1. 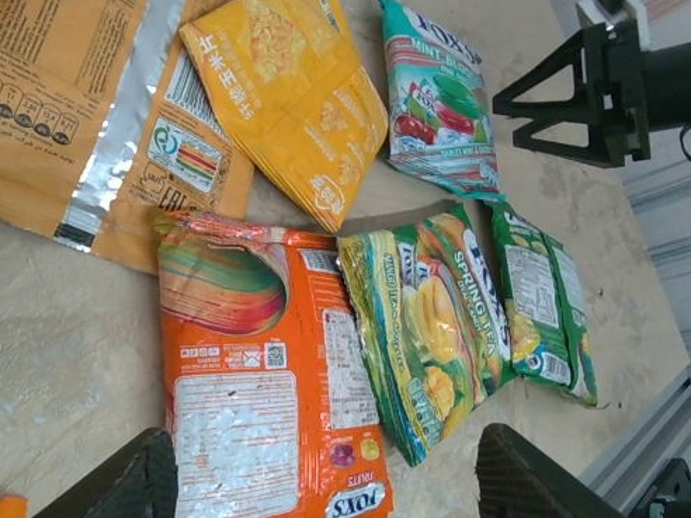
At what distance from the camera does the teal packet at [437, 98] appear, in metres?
0.410 m
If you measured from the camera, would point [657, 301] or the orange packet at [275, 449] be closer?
the orange packet at [275, 449]
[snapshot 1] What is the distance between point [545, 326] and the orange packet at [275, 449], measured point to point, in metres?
0.252 m
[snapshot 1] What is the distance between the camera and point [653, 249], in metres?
0.749 m
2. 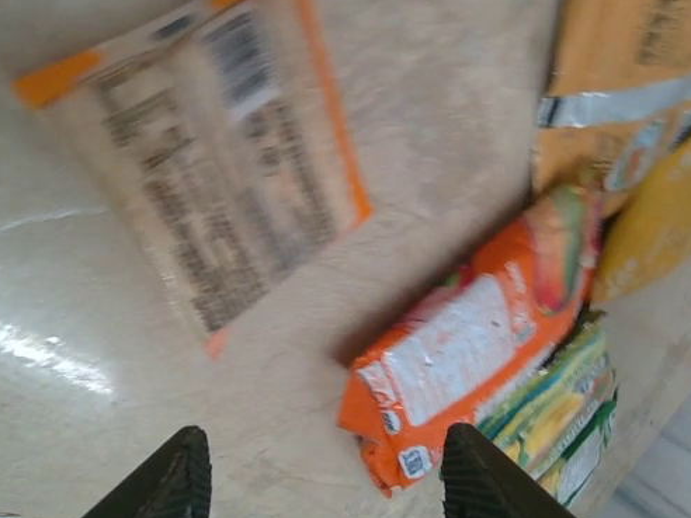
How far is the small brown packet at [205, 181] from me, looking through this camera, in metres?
0.135 m
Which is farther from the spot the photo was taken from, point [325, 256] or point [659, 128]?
point [659, 128]
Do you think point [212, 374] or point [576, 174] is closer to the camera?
point [212, 374]
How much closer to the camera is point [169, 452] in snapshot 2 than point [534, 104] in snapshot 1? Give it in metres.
0.344 m
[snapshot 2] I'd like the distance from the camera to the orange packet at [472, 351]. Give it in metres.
0.246 m
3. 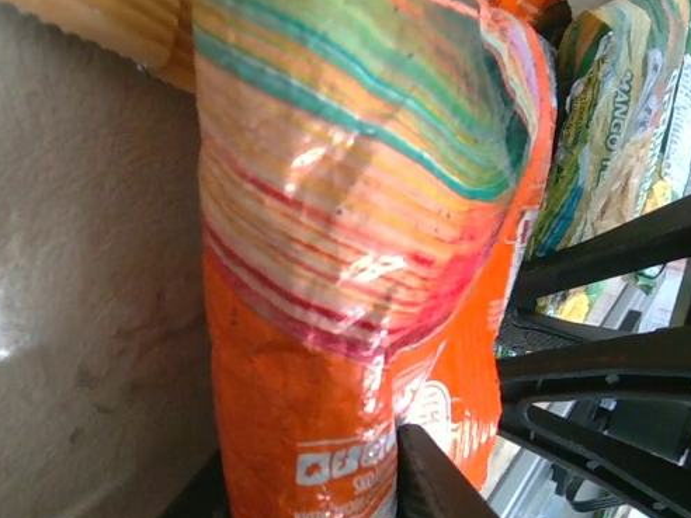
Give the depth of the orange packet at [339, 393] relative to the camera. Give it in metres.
0.066 m
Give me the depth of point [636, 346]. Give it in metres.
0.114 m
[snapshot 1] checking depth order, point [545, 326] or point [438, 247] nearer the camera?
point [438, 247]
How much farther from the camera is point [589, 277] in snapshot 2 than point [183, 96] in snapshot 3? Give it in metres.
0.238 m
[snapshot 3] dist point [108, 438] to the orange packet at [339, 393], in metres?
0.036 m
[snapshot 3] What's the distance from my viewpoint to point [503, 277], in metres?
0.114 m
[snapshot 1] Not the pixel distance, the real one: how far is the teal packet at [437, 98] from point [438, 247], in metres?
0.123 m
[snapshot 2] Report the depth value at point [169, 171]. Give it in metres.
0.126 m
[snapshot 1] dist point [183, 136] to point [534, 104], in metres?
0.283 m
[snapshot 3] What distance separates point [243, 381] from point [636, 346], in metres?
0.087 m
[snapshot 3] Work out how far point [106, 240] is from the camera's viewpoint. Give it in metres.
0.069 m
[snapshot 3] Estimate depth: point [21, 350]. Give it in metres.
0.063 m
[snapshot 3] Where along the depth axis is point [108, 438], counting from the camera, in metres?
0.077 m
